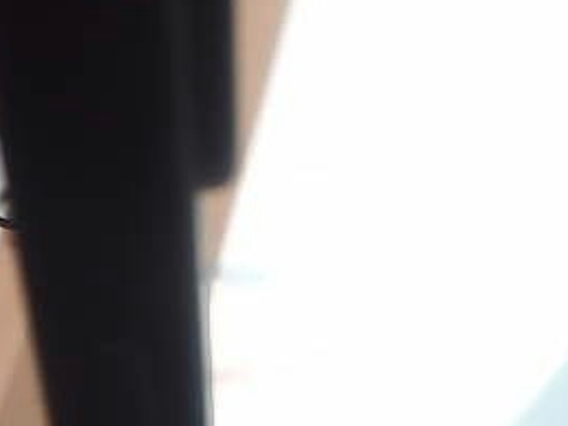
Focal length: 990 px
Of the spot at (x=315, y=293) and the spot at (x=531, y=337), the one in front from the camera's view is the spot at (x=531, y=337).
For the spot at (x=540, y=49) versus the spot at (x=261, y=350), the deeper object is the spot at (x=261, y=350).
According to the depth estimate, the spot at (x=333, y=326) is 12.3 inches from the camera.
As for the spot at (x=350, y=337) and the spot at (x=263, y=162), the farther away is the spot at (x=263, y=162).
